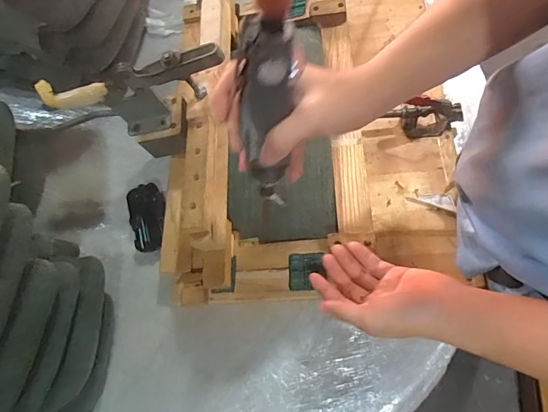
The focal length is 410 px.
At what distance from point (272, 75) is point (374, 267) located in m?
0.261

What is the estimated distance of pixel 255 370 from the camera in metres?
0.560

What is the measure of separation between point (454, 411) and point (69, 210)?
1114 mm

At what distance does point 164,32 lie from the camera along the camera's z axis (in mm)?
820

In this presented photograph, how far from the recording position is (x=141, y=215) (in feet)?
2.185

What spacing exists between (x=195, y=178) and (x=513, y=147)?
34.7 cm

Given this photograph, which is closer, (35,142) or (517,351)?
(517,351)

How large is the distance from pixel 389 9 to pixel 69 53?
1.784 ft

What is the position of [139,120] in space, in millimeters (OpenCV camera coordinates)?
(-194, -124, 598)

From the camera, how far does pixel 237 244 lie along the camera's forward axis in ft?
1.893

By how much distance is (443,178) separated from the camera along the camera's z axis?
1.955 ft

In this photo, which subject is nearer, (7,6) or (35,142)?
(7,6)

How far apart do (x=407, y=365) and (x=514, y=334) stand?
0.715 ft

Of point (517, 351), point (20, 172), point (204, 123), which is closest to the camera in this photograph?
point (517, 351)

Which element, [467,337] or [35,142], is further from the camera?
[35,142]

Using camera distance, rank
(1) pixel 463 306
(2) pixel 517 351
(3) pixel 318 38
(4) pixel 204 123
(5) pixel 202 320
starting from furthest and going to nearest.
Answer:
(3) pixel 318 38 > (5) pixel 202 320 > (4) pixel 204 123 > (1) pixel 463 306 > (2) pixel 517 351

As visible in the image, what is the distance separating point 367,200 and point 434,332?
0.707 feet

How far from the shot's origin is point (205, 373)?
1.867 feet

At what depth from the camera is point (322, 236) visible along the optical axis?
555 mm

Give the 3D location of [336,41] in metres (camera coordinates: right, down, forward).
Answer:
(0.101, -0.267, 0.671)

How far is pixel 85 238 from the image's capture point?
26.88 inches

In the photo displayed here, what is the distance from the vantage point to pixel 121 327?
0.619m

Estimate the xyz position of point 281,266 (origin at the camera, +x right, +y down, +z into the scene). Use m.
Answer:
(0.010, 0.081, 0.550)
